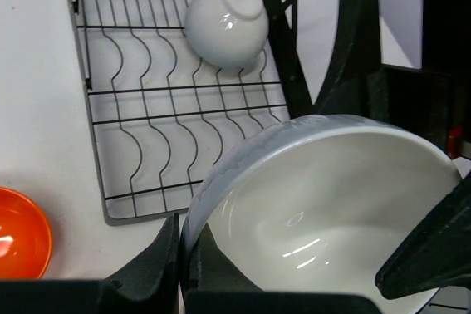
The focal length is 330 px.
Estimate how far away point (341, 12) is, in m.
0.178
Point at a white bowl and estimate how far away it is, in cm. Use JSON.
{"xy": [226, 21], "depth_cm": 40.1}
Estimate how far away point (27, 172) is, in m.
0.363
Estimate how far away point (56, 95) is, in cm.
39.0
